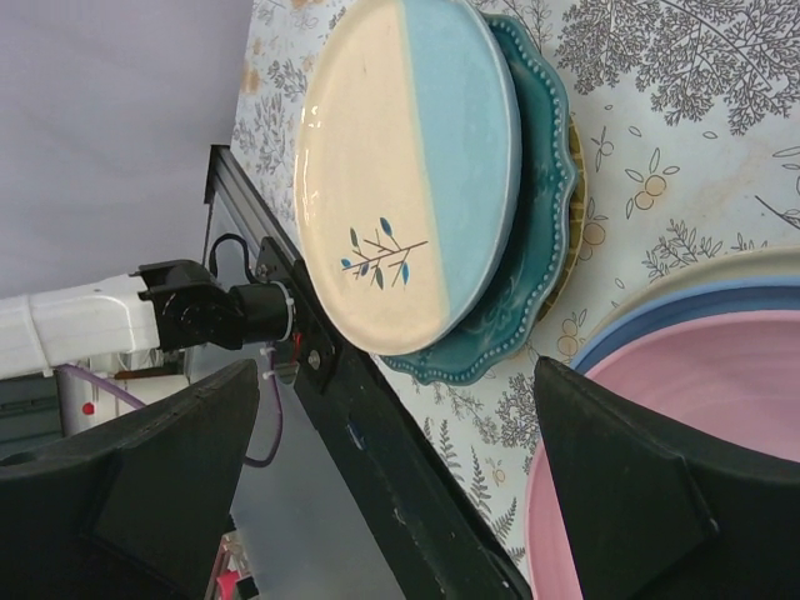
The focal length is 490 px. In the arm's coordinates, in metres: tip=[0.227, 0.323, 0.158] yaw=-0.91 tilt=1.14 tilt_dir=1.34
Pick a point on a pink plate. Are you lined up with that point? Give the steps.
Pink plate: pixel (720, 374)
Spot straight below the gripper: (591, 338)
Gap right in the picture: about 0.049 m
Gap up in the picture: about -0.007 m
Picture right, in the arm's axes = (cos(yaw), sin(yaw)) = (cos(-0.91), sin(-0.91)) = (0.614, -0.790)
Picture up, in the arm's axes = (-sin(yaw), cos(yaw)) = (0.790, 0.614)
Move = gap right * picture right + gap up * picture up = 0.049 * (0.614, -0.790) + (-0.007) * (0.790, 0.614) = (0.025, -0.043) m
Goal = tip + move = (0.227, 0.323) + (0.025, -0.043) = (0.252, 0.280) m
Length of the move = sqrt(0.025^2 + (-0.043)^2) = 0.050 m
Lined up (within 0.02 m)? 0.050 >= 0.02, so no
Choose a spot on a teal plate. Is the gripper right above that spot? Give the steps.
Teal plate: pixel (495, 330)
Spot straight below the gripper: (591, 338)
Gap right in the picture: about -0.045 m
Gap up in the picture: about -0.001 m
Picture right, in the arm's axes = (cos(yaw), sin(yaw)) = (cos(-0.91), sin(-0.91)) = (0.614, -0.790)
Picture up, in the arm's axes = (-sin(yaw), cos(yaw)) = (0.790, 0.614)
Move = gap right * picture right + gap up * picture up = -0.045 * (0.614, -0.790) + (-0.001) * (0.790, 0.614) = (-0.028, 0.035) m
Goal = tip + move = (0.227, 0.323) + (-0.028, 0.035) = (0.199, 0.358) m
Length of the move = sqrt((-0.028)^2 + 0.035^2) = 0.045 m
Lined up (within 0.02 m)? 0.045 >= 0.02, so no
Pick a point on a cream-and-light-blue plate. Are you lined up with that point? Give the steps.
Cream-and-light-blue plate: pixel (409, 146)
Spot straight below the gripper: (591, 338)
Gap right in the picture: about -0.097 m
Gap up in the picture: about 0.095 m
Picture right, in the arm's axes = (cos(yaw), sin(yaw)) = (cos(-0.91), sin(-0.91)) = (0.614, -0.790)
Picture up, in the arm's axes = (-sin(yaw), cos(yaw)) = (0.790, 0.614)
Move = gap right * picture right + gap up * picture up = -0.097 * (0.614, -0.790) + 0.095 * (0.790, 0.614) = (0.015, 0.135) m
Goal = tip + move = (0.227, 0.323) + (0.015, 0.135) = (0.242, 0.458) m
Length of the move = sqrt(0.015^2 + 0.135^2) = 0.136 m
Lined up (within 0.02 m)? 0.136 >= 0.02, so no
